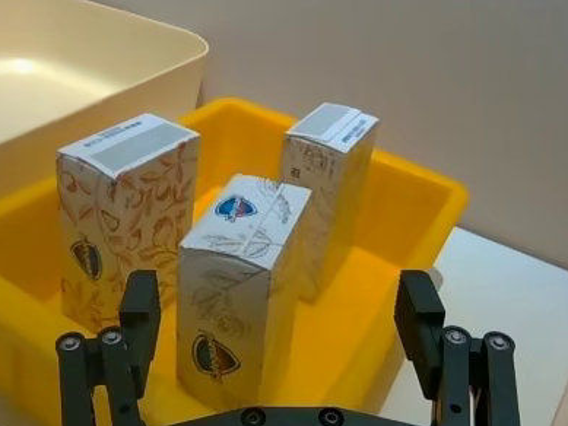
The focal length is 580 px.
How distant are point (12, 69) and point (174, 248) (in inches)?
14.20

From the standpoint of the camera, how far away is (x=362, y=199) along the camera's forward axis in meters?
0.377

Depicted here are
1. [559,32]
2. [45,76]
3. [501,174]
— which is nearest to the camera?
[559,32]

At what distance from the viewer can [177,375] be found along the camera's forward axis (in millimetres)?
235

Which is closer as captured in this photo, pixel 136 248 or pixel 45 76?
pixel 136 248

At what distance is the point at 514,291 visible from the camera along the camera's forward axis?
39.7 centimetres

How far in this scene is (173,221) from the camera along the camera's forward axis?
0.928 ft

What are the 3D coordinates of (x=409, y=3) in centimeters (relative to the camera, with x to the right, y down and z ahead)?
(9.0, -15.0, 40.7)

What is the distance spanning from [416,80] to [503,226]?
5.08 inches

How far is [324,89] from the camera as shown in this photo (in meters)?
0.464

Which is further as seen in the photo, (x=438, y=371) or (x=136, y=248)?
(x=136, y=248)

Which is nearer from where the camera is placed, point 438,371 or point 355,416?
point 355,416

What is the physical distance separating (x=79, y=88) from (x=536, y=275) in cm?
42.3

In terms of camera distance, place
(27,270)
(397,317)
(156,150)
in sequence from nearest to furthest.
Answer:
(397,317), (156,150), (27,270)

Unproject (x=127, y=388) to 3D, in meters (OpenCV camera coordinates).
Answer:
(-0.037, 0.042, 0.136)

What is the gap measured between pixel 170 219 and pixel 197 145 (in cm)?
3.9

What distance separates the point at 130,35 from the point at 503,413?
46.6 cm

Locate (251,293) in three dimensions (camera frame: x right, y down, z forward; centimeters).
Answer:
(-1.1, 2.8, 20.2)

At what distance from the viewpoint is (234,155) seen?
41.0 centimetres

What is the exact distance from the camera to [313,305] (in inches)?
13.34

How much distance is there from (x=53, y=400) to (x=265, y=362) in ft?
0.279

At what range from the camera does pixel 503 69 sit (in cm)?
39.9

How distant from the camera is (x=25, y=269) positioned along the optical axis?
274 millimetres
